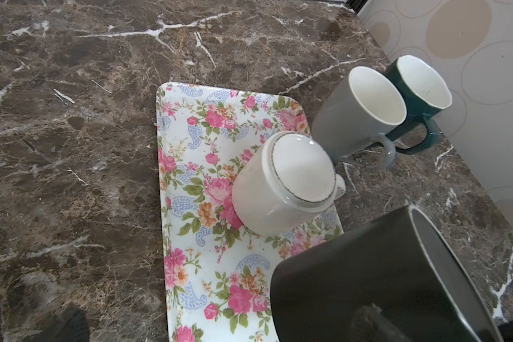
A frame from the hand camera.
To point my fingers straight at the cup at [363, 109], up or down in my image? Up.
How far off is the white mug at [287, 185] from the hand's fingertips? 16.1 centimeters.
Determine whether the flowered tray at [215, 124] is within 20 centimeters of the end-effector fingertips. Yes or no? No.
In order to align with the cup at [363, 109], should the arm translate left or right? Right.
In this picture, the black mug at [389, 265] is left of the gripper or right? Right.
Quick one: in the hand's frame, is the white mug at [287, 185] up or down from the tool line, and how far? Down by 2.9 centimeters.
